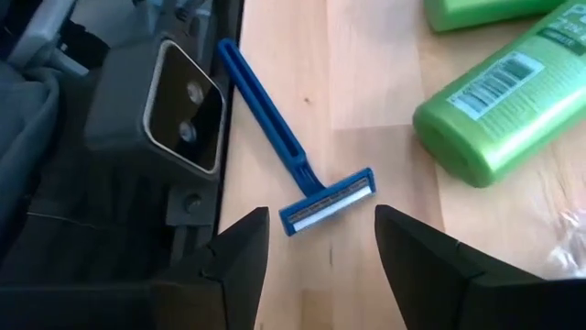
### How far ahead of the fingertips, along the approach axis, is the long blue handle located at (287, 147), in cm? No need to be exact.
Roughly 4 cm

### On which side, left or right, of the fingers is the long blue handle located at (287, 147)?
Left

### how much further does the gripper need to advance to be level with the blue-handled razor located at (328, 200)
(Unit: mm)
Roughly 6 mm

